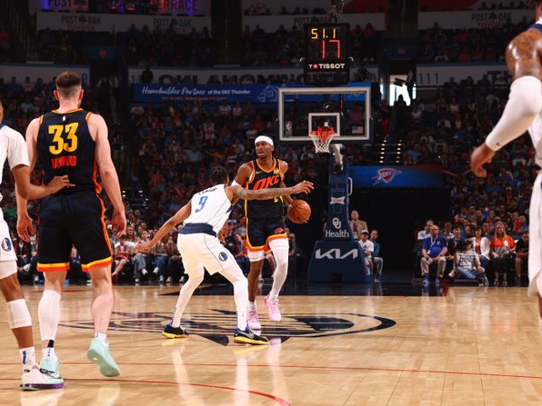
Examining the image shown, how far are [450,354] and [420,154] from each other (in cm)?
1871

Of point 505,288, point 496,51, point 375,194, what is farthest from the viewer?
point 496,51

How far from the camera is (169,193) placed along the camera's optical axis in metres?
26.9

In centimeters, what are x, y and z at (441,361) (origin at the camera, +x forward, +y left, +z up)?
(816, -151, -141)

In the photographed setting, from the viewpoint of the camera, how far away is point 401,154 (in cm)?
2793

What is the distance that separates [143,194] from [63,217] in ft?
68.4

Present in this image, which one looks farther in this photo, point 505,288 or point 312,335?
point 505,288

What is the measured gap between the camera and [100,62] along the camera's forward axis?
1332 inches

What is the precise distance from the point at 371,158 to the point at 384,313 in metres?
15.2

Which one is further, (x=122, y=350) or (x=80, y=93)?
(x=122, y=350)

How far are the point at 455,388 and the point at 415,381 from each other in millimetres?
375

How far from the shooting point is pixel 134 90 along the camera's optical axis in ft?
102

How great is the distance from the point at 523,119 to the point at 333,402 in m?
2.82

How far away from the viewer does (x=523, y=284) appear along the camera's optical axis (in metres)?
19.9

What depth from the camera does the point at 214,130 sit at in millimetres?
30180

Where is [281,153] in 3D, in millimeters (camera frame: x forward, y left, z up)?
(28259, -323, 1520)

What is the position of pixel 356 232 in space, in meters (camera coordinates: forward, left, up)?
(21.79, -2.04, -0.71)

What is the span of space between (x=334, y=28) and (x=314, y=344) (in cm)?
1147

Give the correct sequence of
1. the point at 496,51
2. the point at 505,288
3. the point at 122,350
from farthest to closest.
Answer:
1. the point at 496,51
2. the point at 505,288
3. the point at 122,350

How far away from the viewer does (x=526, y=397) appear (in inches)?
250

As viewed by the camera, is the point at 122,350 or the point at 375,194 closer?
the point at 122,350

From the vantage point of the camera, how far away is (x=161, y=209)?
85.0 ft

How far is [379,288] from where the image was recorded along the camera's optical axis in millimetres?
18547
